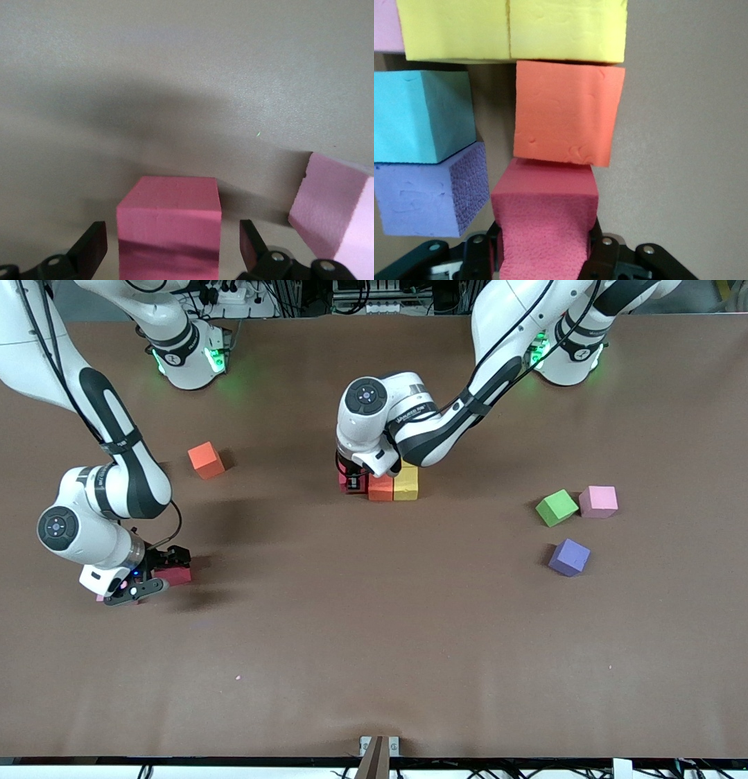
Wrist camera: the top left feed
The pink block at pixel (338, 216) sits ten centimetres from the gripper's fingertips.
